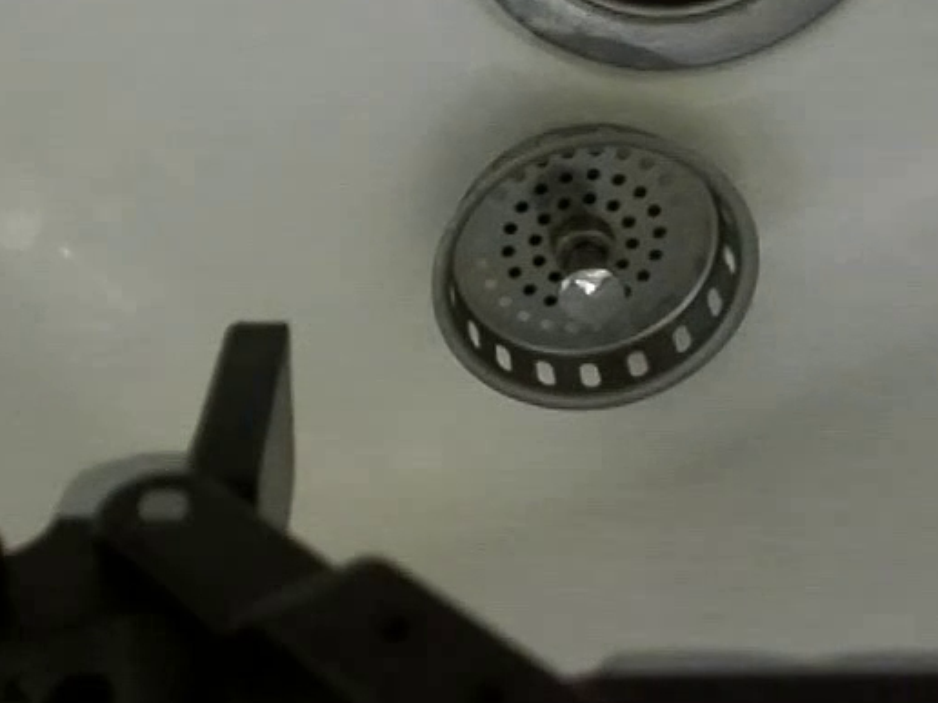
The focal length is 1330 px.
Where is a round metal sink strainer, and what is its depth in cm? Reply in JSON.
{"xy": [595, 249], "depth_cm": 35.4}
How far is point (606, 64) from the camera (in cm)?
34.6
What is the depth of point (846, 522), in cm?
40.8
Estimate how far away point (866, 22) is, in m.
0.336
